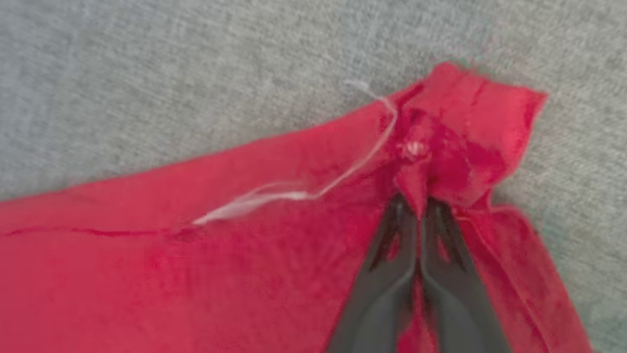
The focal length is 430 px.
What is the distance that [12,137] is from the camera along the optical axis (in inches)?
4.81

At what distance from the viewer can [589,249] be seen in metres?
0.09

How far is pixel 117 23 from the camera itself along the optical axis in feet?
0.35

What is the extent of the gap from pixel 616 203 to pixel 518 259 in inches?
0.98

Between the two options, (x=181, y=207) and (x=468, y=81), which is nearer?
(x=468, y=81)

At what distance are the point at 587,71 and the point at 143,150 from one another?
0.10 metres

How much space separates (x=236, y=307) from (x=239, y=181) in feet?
0.10

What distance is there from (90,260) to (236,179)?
46 millimetres

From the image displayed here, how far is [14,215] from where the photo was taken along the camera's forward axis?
12.3cm

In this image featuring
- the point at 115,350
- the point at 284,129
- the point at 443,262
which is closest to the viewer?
the point at 443,262

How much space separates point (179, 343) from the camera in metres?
0.12

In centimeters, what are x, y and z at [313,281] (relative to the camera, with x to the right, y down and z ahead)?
(0.0, 2.5, 10.4)

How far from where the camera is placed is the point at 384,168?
0.09m

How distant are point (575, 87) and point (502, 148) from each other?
23 millimetres

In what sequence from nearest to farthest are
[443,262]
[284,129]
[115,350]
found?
[443,262], [284,129], [115,350]

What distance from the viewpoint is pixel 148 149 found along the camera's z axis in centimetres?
11.2

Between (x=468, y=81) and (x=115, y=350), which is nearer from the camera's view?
(x=468, y=81)

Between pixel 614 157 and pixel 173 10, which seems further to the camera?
pixel 173 10

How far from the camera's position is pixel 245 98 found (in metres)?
0.10

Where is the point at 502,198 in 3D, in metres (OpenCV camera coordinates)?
(0.042, 0.005, 0.090)

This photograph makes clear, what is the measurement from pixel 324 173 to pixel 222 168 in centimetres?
2.5

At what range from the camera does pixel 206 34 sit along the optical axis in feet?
0.34

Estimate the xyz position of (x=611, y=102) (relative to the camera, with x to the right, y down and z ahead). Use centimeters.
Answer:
(6.3, -1.6, 8.1)
